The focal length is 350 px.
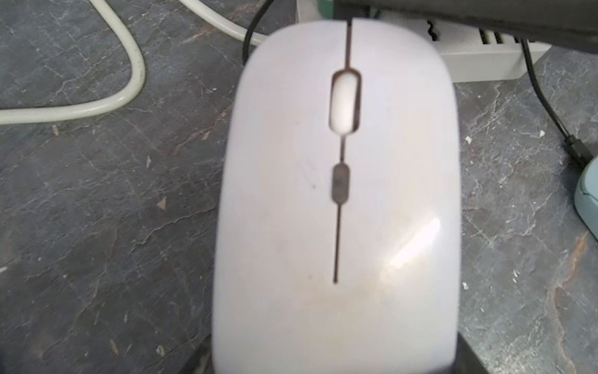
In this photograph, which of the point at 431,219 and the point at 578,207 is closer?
the point at 431,219

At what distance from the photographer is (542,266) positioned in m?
0.192

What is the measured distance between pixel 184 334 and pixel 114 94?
12.8cm

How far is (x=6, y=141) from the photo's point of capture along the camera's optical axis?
0.199 m

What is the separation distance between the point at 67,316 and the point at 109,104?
0.103 m

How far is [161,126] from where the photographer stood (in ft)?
0.670

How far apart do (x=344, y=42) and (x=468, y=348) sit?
7.9cm

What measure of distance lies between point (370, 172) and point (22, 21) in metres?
0.245

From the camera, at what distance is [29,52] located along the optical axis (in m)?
0.212

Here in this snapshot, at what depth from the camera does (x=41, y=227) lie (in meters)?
0.189

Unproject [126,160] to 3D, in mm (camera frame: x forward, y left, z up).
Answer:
(199, 93, 15)

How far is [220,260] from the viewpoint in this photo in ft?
0.277

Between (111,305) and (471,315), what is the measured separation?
0.183 m

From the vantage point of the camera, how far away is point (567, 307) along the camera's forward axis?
0.186m

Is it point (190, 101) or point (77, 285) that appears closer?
point (77, 285)

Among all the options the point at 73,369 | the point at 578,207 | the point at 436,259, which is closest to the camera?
the point at 436,259

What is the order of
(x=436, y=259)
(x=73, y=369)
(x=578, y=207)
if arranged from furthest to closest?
(x=578, y=207) → (x=73, y=369) → (x=436, y=259)

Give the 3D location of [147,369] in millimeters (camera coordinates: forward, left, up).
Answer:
(175, 69, -78)

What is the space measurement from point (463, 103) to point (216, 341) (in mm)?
202

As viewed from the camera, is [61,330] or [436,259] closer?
[436,259]

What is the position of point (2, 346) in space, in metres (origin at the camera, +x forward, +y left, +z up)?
(0.176, 0.133, -0.067)

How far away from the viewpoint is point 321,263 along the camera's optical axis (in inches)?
3.08

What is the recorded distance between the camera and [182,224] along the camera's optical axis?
0.191 m
